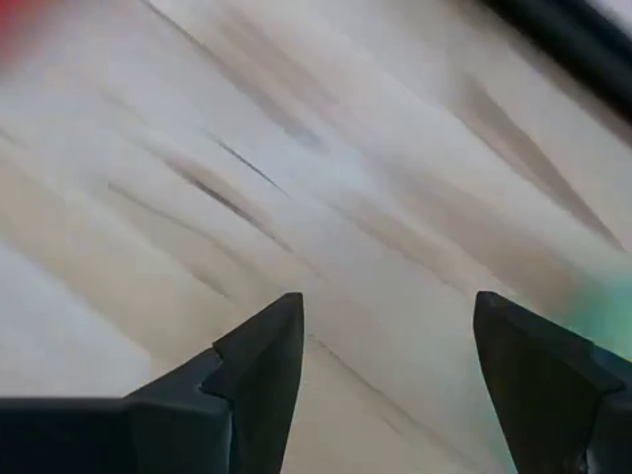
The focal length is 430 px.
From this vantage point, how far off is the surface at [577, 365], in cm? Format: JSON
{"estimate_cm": 6.5}

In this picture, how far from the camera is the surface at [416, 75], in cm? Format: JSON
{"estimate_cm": 19.5}

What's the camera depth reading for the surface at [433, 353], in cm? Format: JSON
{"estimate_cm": 20.1}

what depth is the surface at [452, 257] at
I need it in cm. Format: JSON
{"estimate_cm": 19.8}

